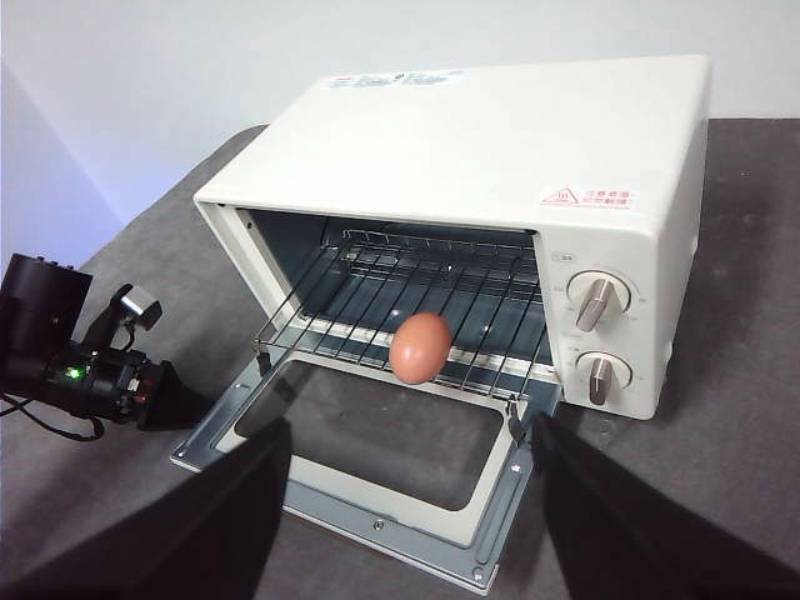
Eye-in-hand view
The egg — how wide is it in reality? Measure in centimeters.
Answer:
4.4
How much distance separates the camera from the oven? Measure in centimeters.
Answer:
39.6
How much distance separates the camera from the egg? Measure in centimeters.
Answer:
41.9
